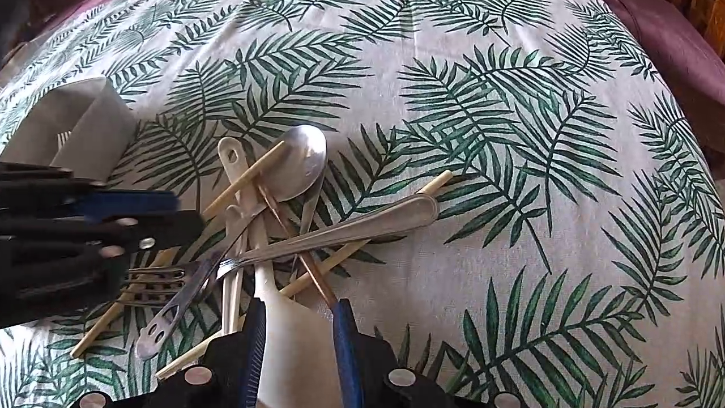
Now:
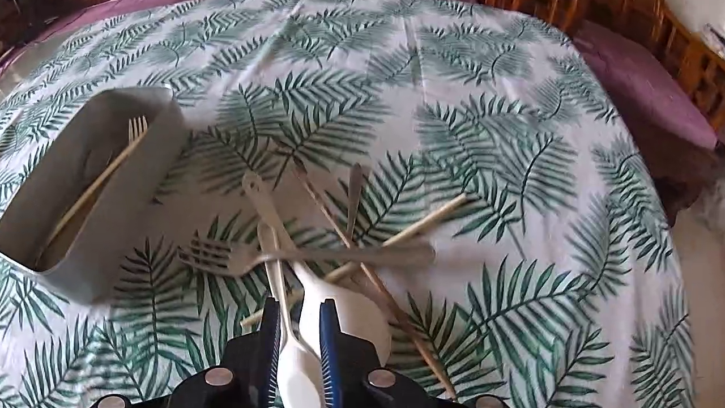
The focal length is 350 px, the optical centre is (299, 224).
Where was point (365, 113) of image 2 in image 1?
[337, 78]
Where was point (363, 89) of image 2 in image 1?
[338, 49]
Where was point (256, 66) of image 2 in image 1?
[218, 38]
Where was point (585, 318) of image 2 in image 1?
[626, 353]
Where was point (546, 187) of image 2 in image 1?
[579, 163]
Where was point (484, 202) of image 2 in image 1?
[494, 188]
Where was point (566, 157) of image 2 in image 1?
[602, 122]
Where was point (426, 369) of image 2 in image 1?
out of view
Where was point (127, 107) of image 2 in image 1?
[75, 104]
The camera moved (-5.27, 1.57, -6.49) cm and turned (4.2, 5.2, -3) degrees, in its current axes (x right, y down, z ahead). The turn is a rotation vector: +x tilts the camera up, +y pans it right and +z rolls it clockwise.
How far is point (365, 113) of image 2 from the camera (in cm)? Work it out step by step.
Same point in image 1: (337, 78)
Lens distortion: too large to triangulate
Estimated depth ≈ 32.4 cm
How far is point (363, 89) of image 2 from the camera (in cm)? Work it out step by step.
Same point in image 1: (338, 49)
Lens distortion: too large to triangulate
Estimated depth ≈ 34.8 cm
